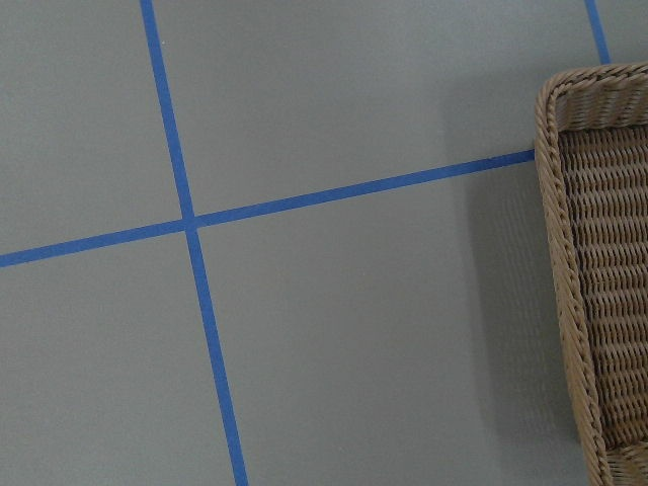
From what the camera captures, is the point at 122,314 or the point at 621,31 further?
the point at 621,31

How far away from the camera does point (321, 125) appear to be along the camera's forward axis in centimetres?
41.3

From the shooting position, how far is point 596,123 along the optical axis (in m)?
0.410

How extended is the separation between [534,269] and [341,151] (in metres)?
0.199

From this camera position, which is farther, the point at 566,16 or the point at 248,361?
the point at 566,16

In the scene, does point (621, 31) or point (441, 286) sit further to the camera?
point (621, 31)

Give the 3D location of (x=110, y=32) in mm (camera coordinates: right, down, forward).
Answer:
(-185, -185, 408)

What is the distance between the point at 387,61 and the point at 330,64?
0.051 metres

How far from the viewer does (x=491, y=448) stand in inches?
15.83

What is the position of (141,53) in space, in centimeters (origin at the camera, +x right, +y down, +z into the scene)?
(-15.9, -16.7, 40.8)

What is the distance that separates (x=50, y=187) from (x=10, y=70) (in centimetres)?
10.9

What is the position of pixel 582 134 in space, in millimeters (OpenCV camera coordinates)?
(229, -98, 416)

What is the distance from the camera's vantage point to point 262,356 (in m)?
0.396

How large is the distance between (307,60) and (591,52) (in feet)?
0.868

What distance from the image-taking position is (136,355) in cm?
39.0

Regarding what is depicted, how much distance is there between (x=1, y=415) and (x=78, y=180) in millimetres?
202

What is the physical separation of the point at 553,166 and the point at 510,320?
0.137 metres

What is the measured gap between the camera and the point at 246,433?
0.391m

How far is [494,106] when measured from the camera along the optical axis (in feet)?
1.392

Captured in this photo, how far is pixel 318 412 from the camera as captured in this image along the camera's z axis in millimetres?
396

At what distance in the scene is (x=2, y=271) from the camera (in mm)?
388
